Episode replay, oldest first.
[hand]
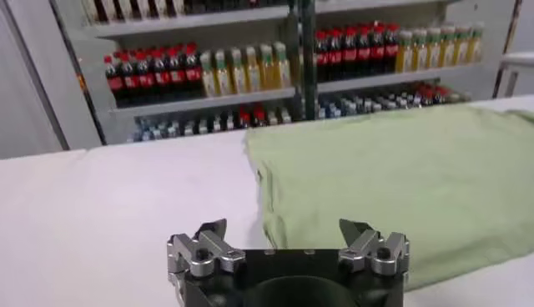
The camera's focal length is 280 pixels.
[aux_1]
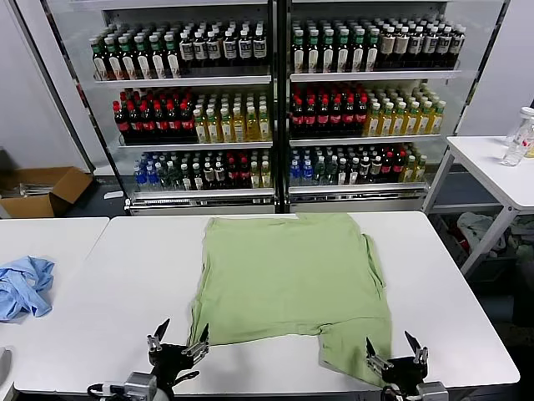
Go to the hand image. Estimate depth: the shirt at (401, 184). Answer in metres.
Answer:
0.366 m
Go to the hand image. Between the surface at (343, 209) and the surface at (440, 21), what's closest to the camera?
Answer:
the surface at (343, 209)
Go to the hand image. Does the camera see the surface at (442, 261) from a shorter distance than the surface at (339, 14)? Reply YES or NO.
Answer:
YES
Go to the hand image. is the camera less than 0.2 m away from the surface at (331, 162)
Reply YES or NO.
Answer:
NO
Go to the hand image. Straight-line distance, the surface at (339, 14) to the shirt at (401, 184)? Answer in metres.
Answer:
1.131 m
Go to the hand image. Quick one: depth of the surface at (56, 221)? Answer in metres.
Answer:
0.376 m
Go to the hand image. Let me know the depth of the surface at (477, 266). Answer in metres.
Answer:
0.257 m
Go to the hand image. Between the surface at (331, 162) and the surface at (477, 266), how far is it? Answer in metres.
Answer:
0.224 m
